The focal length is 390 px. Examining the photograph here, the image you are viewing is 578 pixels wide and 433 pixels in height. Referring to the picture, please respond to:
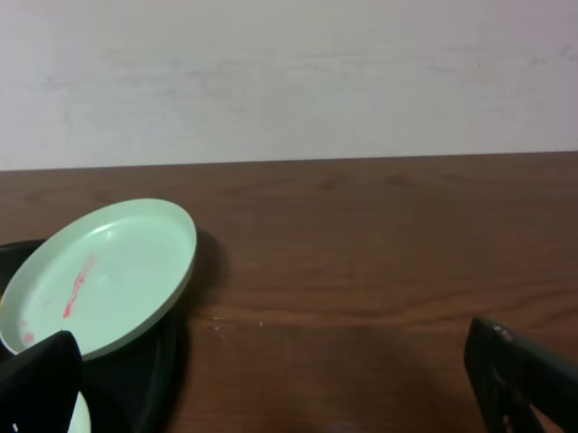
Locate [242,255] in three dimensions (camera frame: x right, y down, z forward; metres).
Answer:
(-0.050, 0.041, 0.413)

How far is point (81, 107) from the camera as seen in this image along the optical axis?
0.594 m

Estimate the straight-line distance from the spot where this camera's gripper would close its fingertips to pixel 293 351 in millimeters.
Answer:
221

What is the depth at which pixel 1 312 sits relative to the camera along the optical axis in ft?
1.033

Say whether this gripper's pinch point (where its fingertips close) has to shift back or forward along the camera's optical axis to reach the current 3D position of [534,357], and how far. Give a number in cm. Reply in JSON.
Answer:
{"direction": "back", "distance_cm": 1.9}

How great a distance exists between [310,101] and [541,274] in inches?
14.31

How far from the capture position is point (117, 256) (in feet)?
1.238

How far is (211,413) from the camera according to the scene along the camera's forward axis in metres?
0.261

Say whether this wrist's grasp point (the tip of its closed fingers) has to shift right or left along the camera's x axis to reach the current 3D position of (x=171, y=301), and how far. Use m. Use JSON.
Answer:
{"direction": "left", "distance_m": 0.084}

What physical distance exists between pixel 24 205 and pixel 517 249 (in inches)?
24.74

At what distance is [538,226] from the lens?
438 millimetres

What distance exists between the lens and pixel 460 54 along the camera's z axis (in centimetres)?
53.8

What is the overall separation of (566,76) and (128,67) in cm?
61.1

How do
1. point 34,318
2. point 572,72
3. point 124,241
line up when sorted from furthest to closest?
1. point 572,72
2. point 124,241
3. point 34,318

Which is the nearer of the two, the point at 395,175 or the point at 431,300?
the point at 431,300

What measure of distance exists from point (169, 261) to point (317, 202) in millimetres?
218

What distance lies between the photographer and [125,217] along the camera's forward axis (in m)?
0.410

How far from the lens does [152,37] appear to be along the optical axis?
1.767 ft

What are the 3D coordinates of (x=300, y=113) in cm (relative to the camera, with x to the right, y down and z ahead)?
(1.6, -15.4, 58.8)

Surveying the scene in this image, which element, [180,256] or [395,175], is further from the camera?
[395,175]

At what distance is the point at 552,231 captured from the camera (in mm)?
428

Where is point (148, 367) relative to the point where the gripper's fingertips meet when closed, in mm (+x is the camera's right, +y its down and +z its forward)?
(-99, 79, 192)

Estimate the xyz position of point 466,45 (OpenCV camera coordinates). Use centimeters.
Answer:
(23.5, -22.8, 53.1)

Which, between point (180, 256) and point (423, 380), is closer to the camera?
point (423, 380)

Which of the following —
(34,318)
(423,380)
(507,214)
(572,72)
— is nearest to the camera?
(423,380)

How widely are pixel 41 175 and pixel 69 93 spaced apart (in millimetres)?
152

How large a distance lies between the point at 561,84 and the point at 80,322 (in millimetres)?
652
